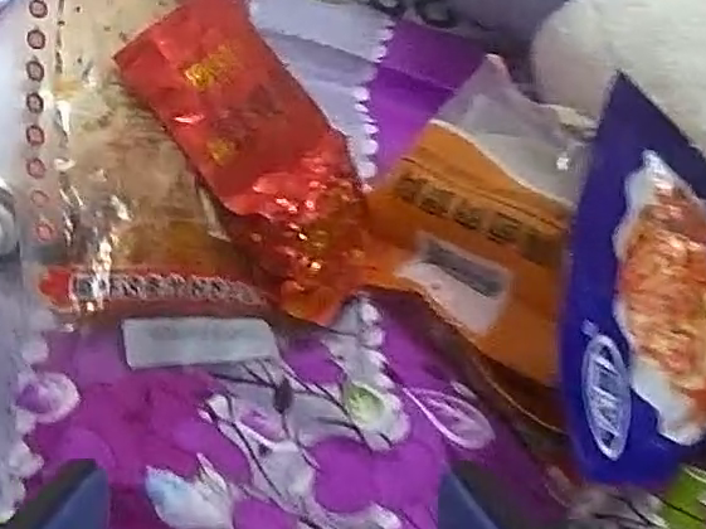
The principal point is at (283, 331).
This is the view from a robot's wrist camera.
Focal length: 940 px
Please state where the red foil snack packet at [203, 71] is relative to the camera as three numbers (x, y, z) in centimetres, using axes x right, y down, z forward.
[-2.1, -5.5, 26.9]
